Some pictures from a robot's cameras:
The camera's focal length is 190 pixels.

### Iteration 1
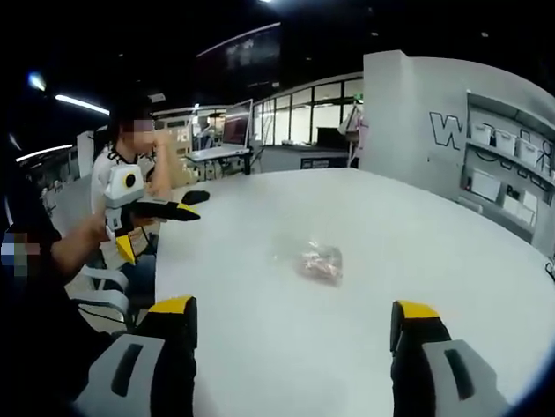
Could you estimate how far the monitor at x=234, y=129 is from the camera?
The camera sees the monitor at x=234, y=129 at a depth of 0.91m.
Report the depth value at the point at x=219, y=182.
The range from the camera to the point at x=219, y=182 is 0.84m.
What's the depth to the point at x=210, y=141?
The point at x=210, y=141 appears at a camera distance of 3.89m.
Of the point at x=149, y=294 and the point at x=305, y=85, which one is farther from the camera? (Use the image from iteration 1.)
Of the pair the point at x=305, y=85 and the point at x=149, y=294, the one farther out is the point at x=305, y=85.

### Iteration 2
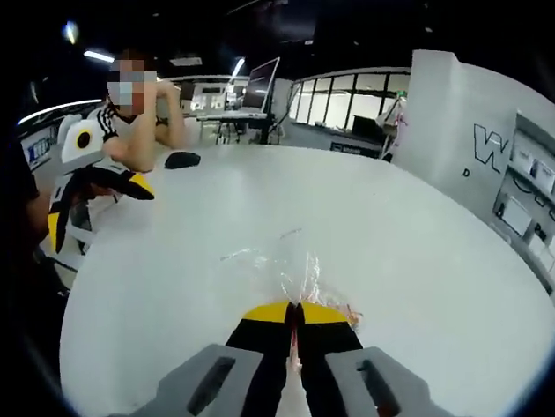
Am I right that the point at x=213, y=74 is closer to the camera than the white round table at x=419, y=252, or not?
No
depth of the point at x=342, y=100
From where the picture was taken, the point at x=342, y=100 is about 3.88m away.
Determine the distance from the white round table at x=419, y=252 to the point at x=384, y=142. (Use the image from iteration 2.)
Straight-line distance, the white round table at x=419, y=252 to the point at x=384, y=142: 2.69m.
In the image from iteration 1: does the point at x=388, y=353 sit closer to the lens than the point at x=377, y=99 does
Yes
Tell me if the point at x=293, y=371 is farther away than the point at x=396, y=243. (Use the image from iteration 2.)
No
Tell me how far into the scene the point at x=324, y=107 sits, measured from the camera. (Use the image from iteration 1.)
The point at x=324, y=107 is at a depth of 3.83m.
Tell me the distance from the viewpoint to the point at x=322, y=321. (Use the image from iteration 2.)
From where the picture was taken, the point at x=322, y=321 is about 0.08m away.
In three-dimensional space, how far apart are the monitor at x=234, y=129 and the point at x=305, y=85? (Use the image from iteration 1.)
The monitor at x=234, y=129 and the point at x=305, y=85 sit about 4.29m from each other.
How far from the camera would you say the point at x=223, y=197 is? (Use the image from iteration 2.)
From where the picture was taken, the point at x=223, y=197 is about 0.32m away.
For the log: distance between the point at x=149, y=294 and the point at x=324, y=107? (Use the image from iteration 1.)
Measured point to point, the point at x=149, y=294 and the point at x=324, y=107 are 4.55m apart.
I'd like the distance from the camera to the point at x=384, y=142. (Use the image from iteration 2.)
In camera coordinates, the point at x=384, y=142 has a depth of 2.30m.
